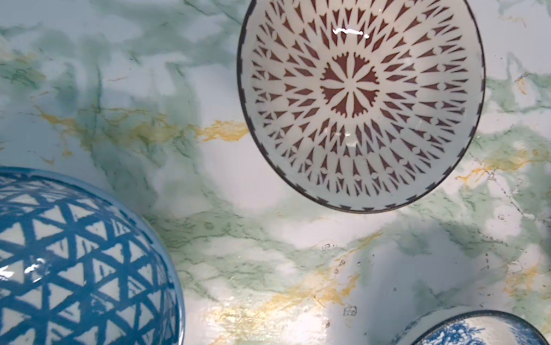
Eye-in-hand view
Find the real distance, not the image one, between point [373, 272] and point [181, 271]. Use centimetres.
Answer: 11.3
what is distance of point [181, 271] to the camera
Use centimetres.
Answer: 22.3
Not the pixel distance, the real one: how far is point [315, 281] from point [88, 326], in centimetres?
Answer: 11.7
If you stretched a string from point [339, 235] straight to point [63, 212], how long would it be, in centimetres?
Answer: 13.9
Camera distance of point [88, 326], in centimetres?
Answer: 21.1
Camera distance of point [339, 235], in centimetres?
Answer: 22.5
Depth of point [71, 201] from the viewer, in centimetres?
Answer: 19.5
Need depth of point [373, 272] from the camera. Use centimetres.
Answer: 22.9
